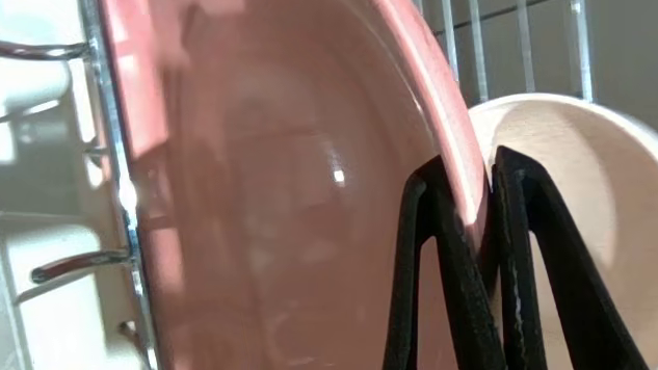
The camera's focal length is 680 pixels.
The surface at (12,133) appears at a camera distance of 50.6 centimeters.
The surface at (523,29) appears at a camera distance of 42.4 centimeters.
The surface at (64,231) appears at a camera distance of 51.6 centimeters.
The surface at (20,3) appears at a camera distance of 50.8 centimeters.
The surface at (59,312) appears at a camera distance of 52.1 centimeters.
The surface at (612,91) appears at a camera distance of 37.2 centimeters.
